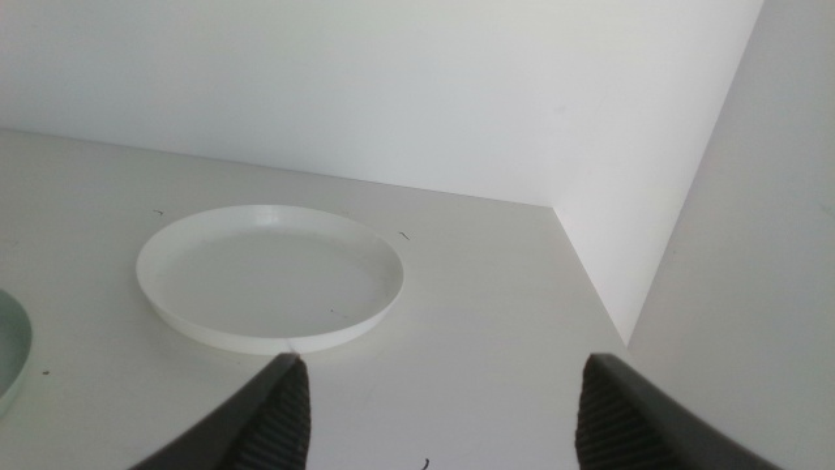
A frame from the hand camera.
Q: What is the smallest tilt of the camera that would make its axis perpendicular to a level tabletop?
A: 64 degrees
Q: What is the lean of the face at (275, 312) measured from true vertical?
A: 89 degrees
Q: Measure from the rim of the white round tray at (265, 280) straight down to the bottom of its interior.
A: 1.7 centimeters
